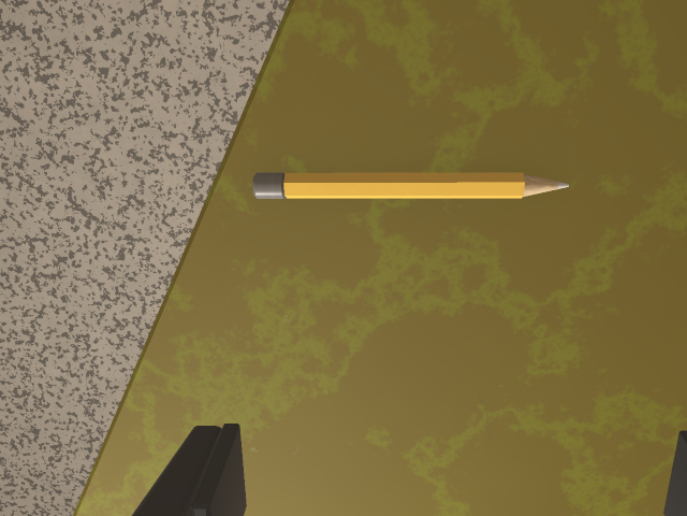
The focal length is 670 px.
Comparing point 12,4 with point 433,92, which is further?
point 12,4

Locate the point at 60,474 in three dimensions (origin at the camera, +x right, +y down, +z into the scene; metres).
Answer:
(-0.592, 0.455, 1.450)

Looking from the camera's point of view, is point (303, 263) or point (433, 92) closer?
point (433, 92)

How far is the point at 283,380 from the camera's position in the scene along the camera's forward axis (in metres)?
0.31

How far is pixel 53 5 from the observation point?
42.05 inches

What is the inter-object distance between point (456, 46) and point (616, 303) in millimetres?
127

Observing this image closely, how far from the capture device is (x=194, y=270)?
291mm

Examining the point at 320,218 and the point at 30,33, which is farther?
the point at 30,33

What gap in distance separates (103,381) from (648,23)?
129.2cm

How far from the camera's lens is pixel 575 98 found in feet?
0.81

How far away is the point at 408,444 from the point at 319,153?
0.15 m

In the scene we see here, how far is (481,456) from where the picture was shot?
31.7 centimetres

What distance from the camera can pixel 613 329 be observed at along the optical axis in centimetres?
28.4

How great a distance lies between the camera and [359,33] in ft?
0.81

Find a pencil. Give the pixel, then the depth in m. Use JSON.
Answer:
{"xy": [400, 185], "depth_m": 0.257}

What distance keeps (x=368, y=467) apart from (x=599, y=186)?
17.0 cm

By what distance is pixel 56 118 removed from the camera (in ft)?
3.74

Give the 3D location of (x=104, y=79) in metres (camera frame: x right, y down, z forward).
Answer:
(-0.383, -0.288, 1.106)
